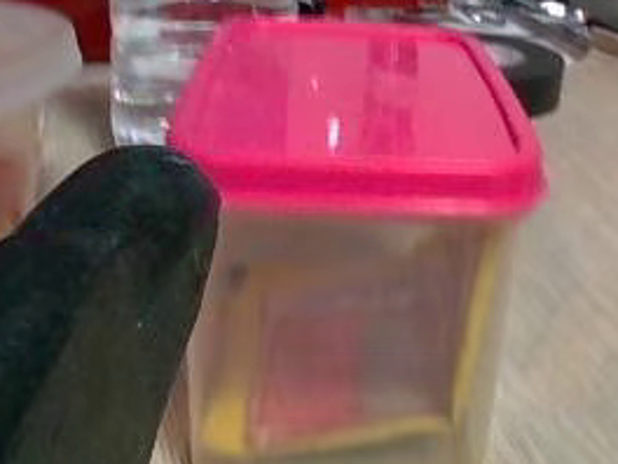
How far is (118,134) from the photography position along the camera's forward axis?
0.972 ft

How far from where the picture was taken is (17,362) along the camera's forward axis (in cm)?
6.5

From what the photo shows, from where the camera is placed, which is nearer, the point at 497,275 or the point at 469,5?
the point at 497,275

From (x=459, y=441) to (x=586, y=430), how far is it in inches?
1.27

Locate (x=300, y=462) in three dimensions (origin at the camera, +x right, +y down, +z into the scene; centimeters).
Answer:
(-0.1, 4.1, 18.1)

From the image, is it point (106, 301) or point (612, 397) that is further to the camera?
point (612, 397)

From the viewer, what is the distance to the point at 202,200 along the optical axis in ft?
0.32

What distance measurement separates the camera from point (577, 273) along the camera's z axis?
0.835 ft

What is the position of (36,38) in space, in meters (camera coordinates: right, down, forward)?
(-0.067, -0.048, 0.242)

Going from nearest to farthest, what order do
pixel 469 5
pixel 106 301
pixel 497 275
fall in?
pixel 106 301 < pixel 497 275 < pixel 469 5

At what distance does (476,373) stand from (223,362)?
0.146 feet

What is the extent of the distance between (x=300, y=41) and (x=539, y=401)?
0.09 meters

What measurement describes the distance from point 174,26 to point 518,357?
0.459 ft

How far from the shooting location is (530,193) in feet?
0.51

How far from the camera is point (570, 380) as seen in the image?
8.29 inches

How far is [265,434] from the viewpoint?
18.0 centimetres

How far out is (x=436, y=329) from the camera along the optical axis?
167 mm

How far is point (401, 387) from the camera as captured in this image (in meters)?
0.17

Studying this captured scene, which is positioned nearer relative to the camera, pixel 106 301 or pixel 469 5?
pixel 106 301

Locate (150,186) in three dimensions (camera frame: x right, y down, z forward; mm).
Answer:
(-14, -4, 89)

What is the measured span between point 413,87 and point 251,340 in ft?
0.19

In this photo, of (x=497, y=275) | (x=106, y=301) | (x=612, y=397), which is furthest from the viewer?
(x=612, y=397)

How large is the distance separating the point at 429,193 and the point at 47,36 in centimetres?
12.7
